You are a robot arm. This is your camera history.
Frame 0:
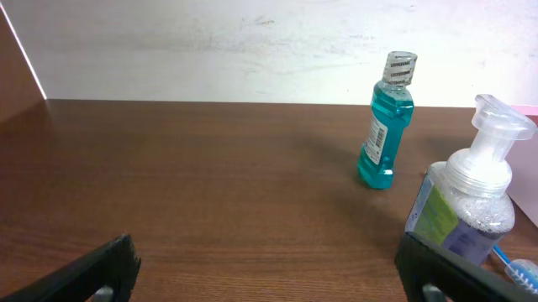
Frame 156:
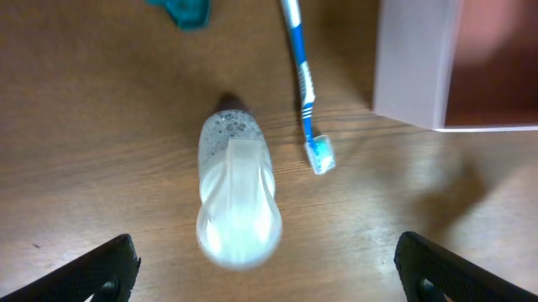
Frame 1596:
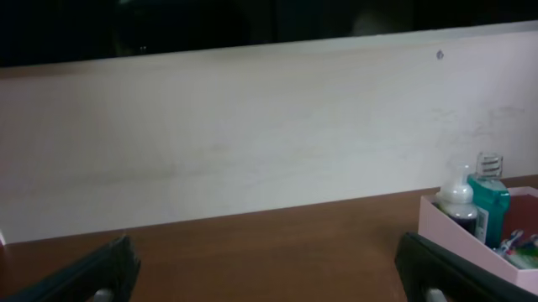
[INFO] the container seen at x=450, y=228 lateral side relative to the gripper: right
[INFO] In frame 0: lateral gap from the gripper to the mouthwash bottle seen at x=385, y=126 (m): right by 0.140
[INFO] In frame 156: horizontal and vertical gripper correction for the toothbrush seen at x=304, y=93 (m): right by 0.033, then up by 0.009
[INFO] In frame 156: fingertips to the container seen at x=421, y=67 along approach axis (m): 0.134
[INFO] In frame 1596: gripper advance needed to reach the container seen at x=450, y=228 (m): 0.241
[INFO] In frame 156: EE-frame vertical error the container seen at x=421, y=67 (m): up by 0.041
